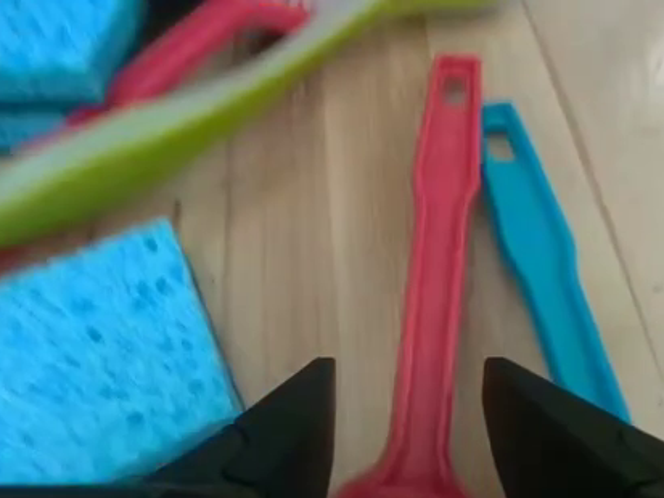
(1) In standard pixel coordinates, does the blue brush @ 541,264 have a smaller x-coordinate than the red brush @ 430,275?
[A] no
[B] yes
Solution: A
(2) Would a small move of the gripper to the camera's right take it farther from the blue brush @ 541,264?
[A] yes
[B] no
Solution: B
